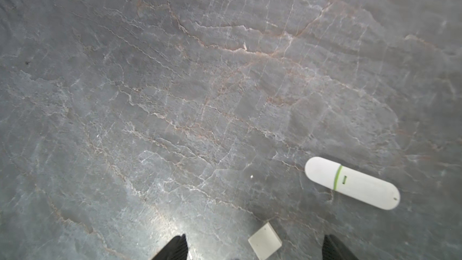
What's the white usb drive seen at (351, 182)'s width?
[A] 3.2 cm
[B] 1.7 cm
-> B
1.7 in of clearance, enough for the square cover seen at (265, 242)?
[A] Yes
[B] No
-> A
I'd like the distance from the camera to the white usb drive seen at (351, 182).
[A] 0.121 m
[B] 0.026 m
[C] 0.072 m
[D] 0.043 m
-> A
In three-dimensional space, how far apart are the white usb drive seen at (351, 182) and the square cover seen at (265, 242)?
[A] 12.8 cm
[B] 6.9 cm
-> B
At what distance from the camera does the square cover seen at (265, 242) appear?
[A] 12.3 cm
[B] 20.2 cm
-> A
